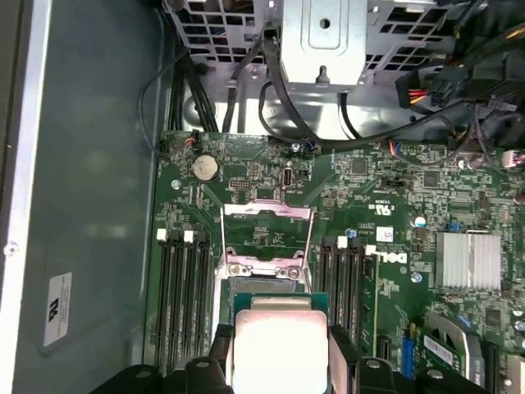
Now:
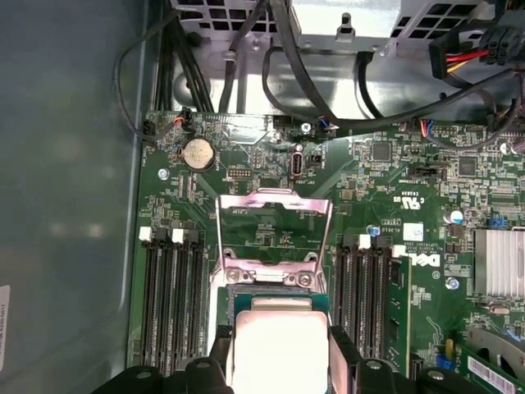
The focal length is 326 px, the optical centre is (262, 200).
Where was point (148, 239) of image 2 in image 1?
[164, 239]
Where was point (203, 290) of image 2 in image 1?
[209, 282]
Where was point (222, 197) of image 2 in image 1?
[226, 206]
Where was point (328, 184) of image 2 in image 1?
[314, 193]
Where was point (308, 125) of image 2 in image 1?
[297, 145]
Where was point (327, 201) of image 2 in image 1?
[310, 210]
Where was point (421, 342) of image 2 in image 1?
[390, 326]
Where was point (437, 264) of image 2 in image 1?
[404, 261]
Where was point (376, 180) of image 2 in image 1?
[354, 191]
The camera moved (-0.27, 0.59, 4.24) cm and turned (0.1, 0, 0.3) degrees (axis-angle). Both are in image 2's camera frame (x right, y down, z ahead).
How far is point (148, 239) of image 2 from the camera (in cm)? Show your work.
Match in image 1: (164, 239)
Lens distortion: small
With the camera's turn undone = (164, 239) rotated by (-0.1, 0, -0.3) degrees = (164, 240)
Disparity in x = 164 - 148 = 16 px
Pixels from centre = 164 - 262 = -98 px
Depth = (focal length · move right - pixels from centre · move ahead) / disparity = (326 · (-0.27) - (-98) · 4.24) / 16 = (-88.02 - (-415.52)) / 16 = 327.5 / 16 = 20.5 cm
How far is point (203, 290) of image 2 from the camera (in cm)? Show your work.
Match in image 1: (209, 282)
Lens distortion: small
With the camera's turn undone = (209, 282) rotated by (-0.1, 0, -0.3) degrees = (209, 283)
Disparity in y = 283 - 290 = -7 px, too small to triangulate
Estimated depth ≈ 21.2 cm
